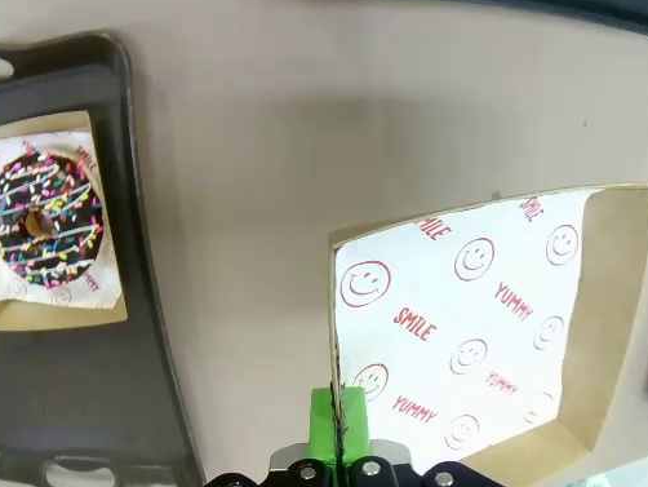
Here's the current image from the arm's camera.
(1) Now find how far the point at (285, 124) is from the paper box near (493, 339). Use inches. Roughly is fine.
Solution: 8in
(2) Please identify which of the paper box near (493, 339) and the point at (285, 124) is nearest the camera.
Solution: the paper box near (493, 339)
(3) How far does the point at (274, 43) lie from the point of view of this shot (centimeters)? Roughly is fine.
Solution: 29cm
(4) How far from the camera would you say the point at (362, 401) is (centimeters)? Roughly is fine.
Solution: 13cm
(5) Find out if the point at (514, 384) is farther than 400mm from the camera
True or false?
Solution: false
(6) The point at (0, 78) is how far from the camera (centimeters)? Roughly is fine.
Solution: 27cm
